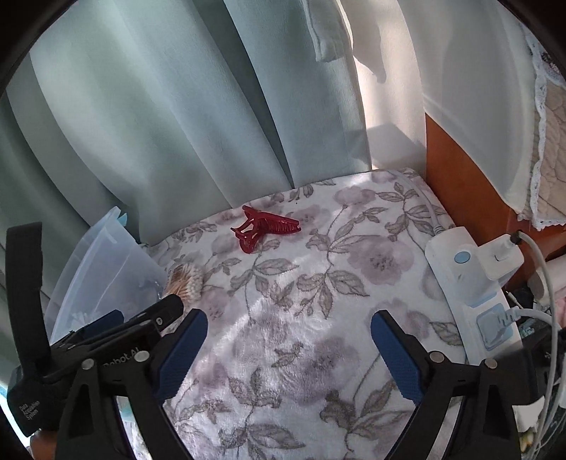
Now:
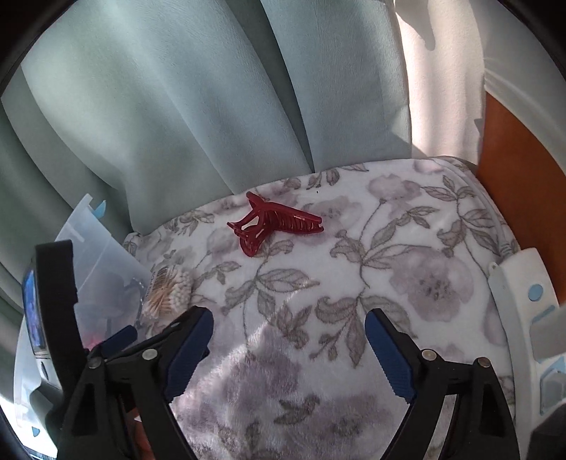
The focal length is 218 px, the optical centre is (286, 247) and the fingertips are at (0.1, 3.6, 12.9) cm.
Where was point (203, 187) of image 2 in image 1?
[208, 203]
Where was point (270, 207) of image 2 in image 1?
[261, 216]
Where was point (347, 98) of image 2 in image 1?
[315, 132]
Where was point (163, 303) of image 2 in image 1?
[180, 293]
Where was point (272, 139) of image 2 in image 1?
[261, 164]
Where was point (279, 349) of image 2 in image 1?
[273, 313]
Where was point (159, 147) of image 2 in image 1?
[171, 171]
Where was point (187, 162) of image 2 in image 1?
[194, 183]
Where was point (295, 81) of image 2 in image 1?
[277, 122]
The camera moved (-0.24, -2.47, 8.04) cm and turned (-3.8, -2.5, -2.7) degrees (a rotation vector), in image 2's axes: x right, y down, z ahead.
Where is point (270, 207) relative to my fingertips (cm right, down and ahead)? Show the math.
Same point in image 1: (261, 216)
Lens distortion: small
With the camera's turn undone = (261, 216) rotated by (3.8, 2.5, 2.7) degrees = (272, 200)
Shift in y = 200 − 207 = -7 px, too small to triangulate
Estimated depth ≈ 22.9 cm
Right of the camera = (x − centre x) × depth / focal length = (270 − 286) × 22.9 / 218 = -1.7 cm
Down from the camera = (y − centre y) × depth / focal length = (207 − 247) × 22.9 / 218 = -4.2 cm
Offset = (right, down, depth) − fingertips = (-1.7, -4.2, 22.9) − (0.1, 3.6, 12.9) = (-1.8, -7.8, 10.0) cm
Would closing now pinch that exact spot? no
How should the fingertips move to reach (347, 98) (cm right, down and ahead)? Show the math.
Same point in image 1: (315, 132)
Lens distortion: too large to triangulate
Estimated depth ≈ 17.7 cm
Right of the camera ≈ 6.2 cm
Down from the camera ≈ -15.1 cm
Offset = (right, down, depth) − fingertips = (6.2, -15.1, 17.7) − (0.1, 3.6, 12.9) = (6.1, -18.7, 4.8) cm
Would closing now pinch that exact spot? no
